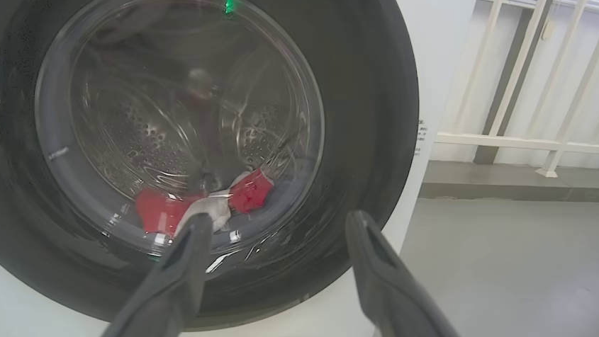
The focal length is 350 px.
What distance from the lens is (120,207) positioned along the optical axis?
1.400 ft

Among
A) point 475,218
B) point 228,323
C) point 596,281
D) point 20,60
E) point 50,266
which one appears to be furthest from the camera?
point 475,218

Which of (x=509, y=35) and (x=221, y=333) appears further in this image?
(x=509, y=35)

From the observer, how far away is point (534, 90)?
159.9cm

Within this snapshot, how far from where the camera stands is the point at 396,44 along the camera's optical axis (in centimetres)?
33.0

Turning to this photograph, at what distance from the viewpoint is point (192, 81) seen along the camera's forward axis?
1.373 feet

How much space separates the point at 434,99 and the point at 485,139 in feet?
4.473

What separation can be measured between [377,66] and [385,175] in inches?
4.62

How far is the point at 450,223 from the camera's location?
1287 millimetres

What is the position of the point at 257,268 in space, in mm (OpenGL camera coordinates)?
(-51, -125, -417)

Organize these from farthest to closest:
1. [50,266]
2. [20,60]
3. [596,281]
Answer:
1. [596,281]
2. [50,266]
3. [20,60]

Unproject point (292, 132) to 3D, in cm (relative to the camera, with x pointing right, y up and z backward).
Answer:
(-0.8, 4.4, -43.4)

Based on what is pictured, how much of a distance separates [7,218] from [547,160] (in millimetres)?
2031

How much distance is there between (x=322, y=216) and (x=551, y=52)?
5.360 ft

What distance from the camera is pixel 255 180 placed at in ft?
1.578

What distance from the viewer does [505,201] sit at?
1.516 meters

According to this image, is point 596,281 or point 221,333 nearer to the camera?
point 221,333

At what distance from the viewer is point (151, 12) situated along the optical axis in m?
0.341

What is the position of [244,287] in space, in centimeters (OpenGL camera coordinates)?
(-6.8, -14.9, -41.7)

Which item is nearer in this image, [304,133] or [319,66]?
[319,66]

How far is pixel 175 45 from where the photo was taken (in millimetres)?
382

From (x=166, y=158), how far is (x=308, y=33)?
259mm

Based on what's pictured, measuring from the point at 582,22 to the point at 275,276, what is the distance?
1.758 meters
